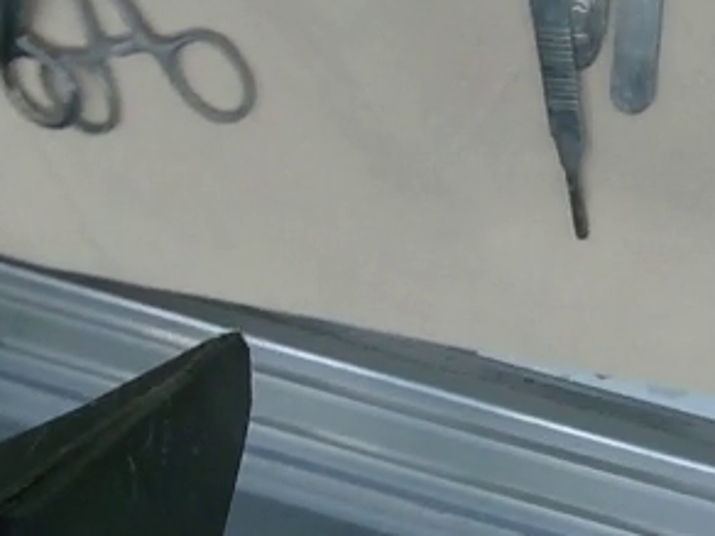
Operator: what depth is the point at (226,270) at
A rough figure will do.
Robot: approx. 13 inches
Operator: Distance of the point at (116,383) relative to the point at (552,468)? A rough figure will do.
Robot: approx. 7 inches
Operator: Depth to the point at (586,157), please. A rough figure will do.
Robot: approx. 10 inches
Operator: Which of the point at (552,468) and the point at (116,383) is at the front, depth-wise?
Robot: the point at (552,468)
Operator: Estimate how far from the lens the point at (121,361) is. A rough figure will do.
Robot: approx. 15 inches
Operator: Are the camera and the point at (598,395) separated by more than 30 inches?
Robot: no
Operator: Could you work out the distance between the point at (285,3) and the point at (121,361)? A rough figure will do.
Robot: approx. 7 inches
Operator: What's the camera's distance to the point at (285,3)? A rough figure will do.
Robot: approx. 10 inches
